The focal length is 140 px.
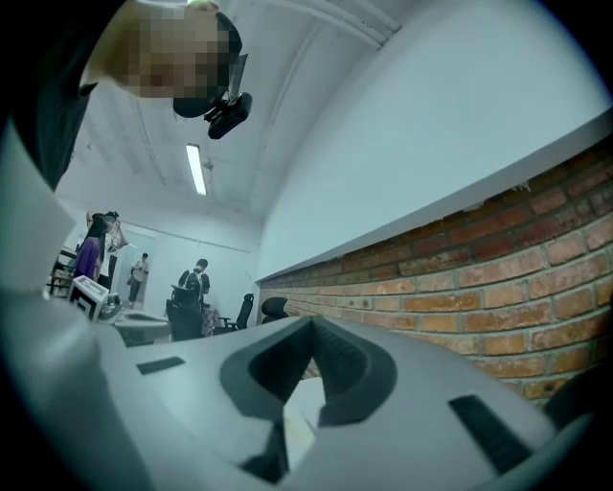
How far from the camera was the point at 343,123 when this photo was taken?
800mm

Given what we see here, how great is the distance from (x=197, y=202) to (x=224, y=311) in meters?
2.86

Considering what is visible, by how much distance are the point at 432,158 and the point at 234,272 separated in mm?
3682

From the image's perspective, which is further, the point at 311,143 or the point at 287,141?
the point at 287,141

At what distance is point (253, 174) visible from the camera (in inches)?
98.61

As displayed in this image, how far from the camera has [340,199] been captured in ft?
2.13

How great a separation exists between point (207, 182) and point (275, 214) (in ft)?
6.59

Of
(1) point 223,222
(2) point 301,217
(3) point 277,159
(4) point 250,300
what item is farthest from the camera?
(1) point 223,222

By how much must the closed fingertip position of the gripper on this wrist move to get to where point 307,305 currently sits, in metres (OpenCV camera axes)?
(-0.017, 0.392, 0.890)

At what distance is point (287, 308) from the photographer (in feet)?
4.40

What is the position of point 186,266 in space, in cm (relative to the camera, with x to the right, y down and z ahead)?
(-287.0, 50.8, 268.4)

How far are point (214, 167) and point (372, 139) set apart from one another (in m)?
3.02

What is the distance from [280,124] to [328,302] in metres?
2.16

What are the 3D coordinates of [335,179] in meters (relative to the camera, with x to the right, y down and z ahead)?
(0.131, -0.345, 0.731)

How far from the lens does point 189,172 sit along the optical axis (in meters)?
2.51

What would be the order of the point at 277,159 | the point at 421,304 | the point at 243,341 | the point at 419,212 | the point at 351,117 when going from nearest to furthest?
1. the point at 243,341
2. the point at 419,212
3. the point at 421,304
4. the point at 351,117
5. the point at 277,159

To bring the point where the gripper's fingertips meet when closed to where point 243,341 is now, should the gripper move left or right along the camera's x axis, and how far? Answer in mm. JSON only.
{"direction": "left", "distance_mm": 30}

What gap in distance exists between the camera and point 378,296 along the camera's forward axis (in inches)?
20.11

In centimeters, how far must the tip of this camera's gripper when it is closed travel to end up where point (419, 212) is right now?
38.0

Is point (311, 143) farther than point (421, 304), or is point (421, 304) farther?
point (311, 143)

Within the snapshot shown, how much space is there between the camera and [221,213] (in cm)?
345.0

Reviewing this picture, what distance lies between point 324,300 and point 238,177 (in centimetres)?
291.0

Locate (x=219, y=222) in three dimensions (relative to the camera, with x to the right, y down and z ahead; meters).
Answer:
(-2.373, -0.545, 3.355)

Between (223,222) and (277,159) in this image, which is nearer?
(277,159)

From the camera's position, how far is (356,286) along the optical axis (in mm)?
631

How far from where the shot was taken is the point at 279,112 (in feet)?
4.71

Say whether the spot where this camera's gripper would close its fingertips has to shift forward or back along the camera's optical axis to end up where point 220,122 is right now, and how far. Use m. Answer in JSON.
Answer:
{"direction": "forward", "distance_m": 0.105}
